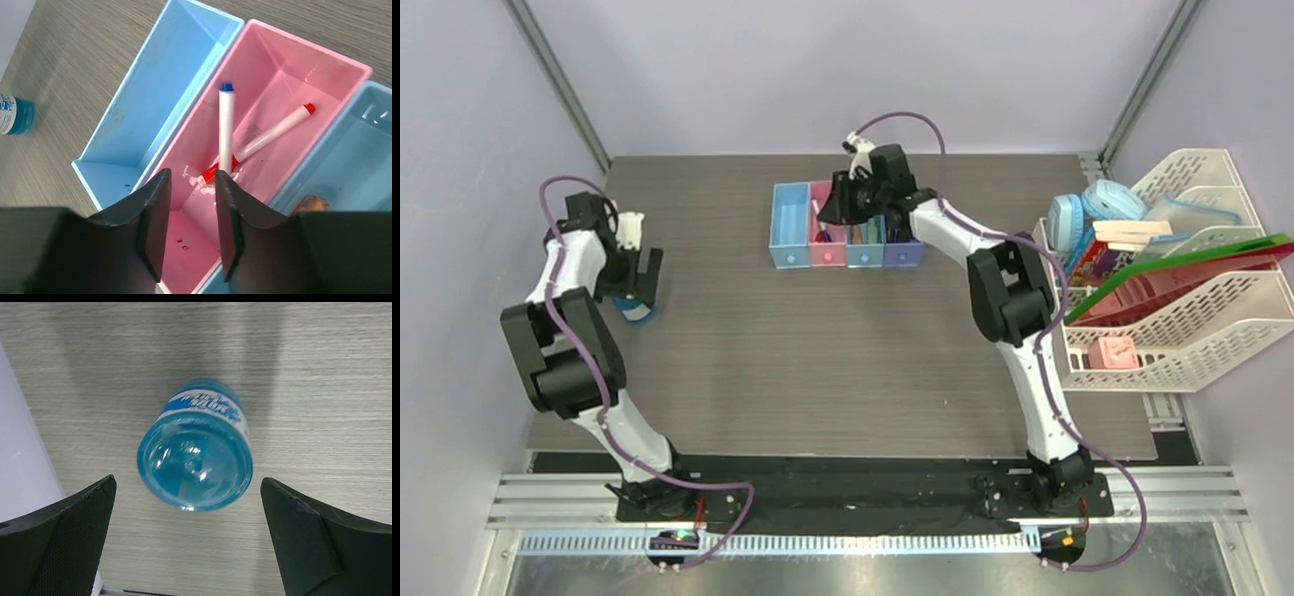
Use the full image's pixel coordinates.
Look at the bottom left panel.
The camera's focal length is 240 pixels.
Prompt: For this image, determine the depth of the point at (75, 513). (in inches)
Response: about 4 in

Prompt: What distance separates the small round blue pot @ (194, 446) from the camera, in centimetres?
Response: about 13 cm

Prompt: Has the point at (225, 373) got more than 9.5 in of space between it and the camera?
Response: nope

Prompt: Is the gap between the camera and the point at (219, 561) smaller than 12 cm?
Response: nope

